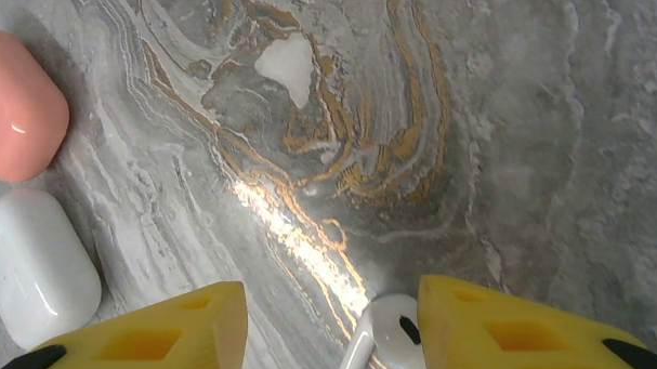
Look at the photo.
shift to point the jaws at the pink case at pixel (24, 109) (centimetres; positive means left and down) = [11, -2]
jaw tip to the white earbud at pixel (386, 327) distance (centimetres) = 2
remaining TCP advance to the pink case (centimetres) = 7
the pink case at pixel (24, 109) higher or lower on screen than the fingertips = higher
